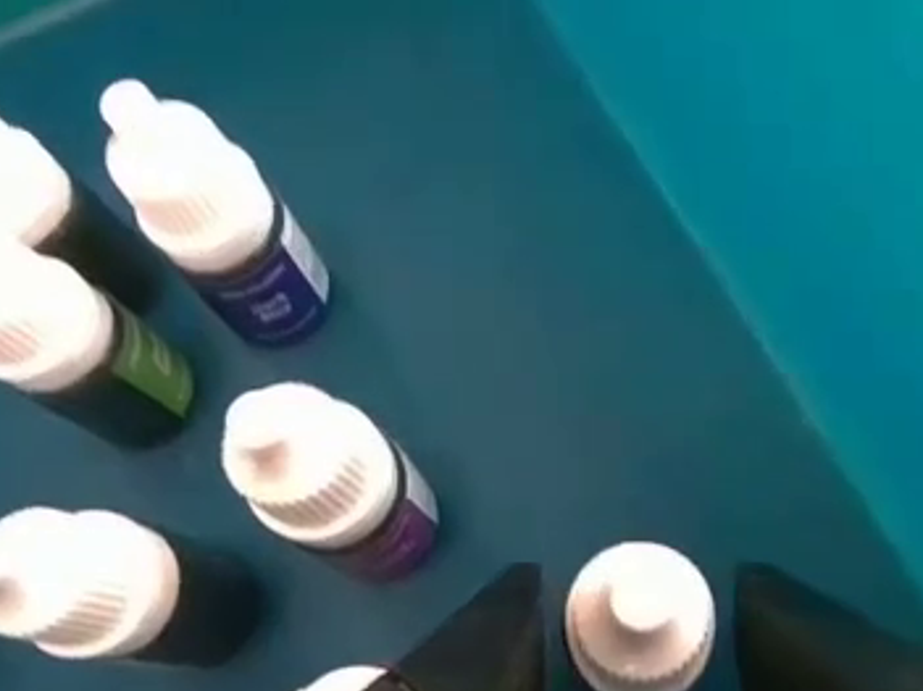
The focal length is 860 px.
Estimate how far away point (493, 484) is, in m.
0.136
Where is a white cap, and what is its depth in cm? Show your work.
Position in the image: (640, 600)
Endpoints: (566, 624), (713, 624)
Apparent size = 713 - 566 = 147 px
Real size ~ 1.8 cm
Depth = focal length * real size / apparent size = 860 * 1.8 / 147 = 10.5 cm
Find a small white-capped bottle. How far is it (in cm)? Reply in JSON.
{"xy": [214, 216], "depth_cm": 11.4}
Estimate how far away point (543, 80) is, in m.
0.158
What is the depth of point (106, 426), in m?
0.131
